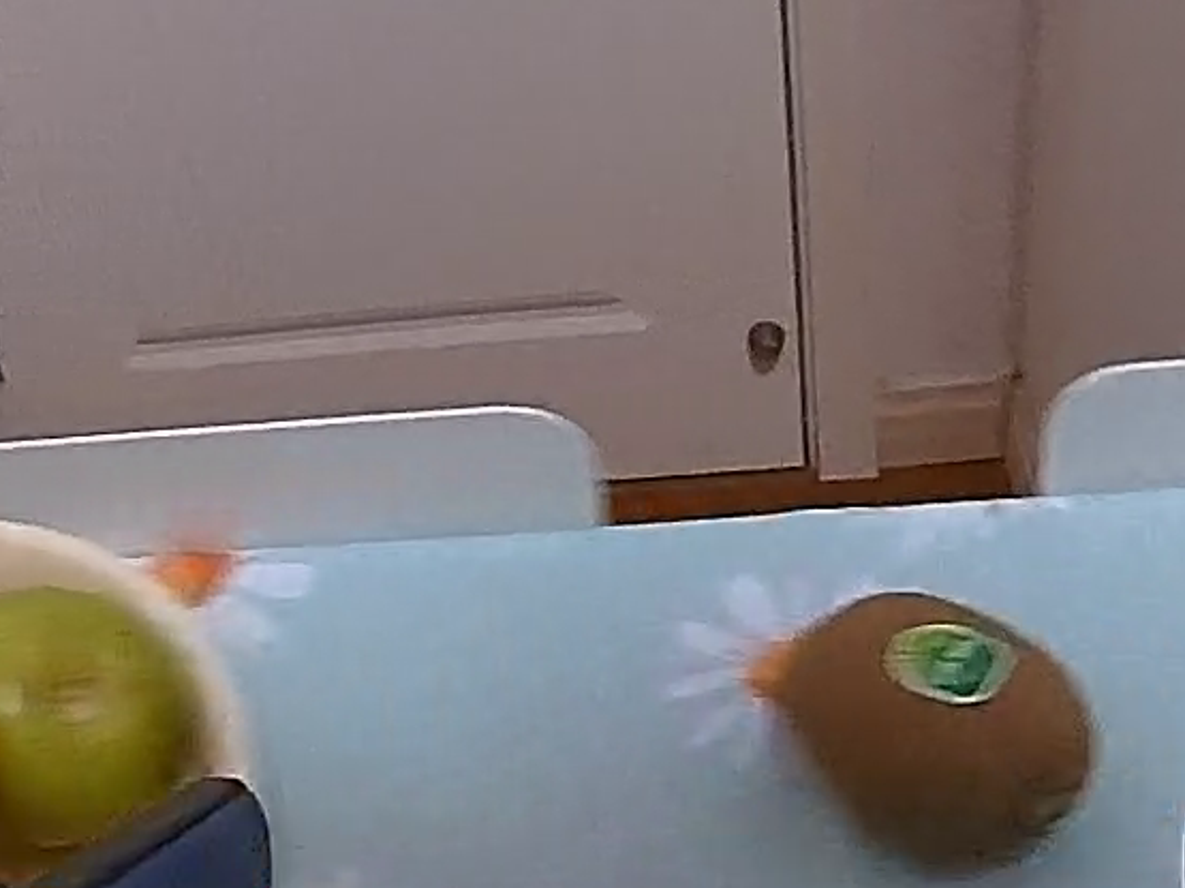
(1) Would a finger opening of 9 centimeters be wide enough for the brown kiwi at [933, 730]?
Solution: yes
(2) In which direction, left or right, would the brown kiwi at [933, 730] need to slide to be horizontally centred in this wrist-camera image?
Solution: left
